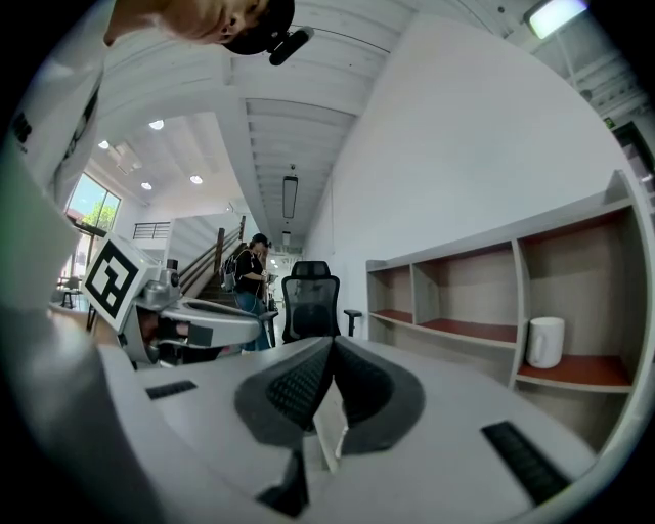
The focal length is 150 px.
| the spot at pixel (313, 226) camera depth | 315 cm |
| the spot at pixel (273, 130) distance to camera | 139 cm |
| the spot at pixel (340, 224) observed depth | 159 cm |
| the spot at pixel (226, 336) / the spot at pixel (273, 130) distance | 207 cm |
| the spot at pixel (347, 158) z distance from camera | 144 cm |
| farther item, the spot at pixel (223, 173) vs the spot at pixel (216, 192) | the spot at pixel (216, 192) |
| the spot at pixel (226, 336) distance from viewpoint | 13 cm |
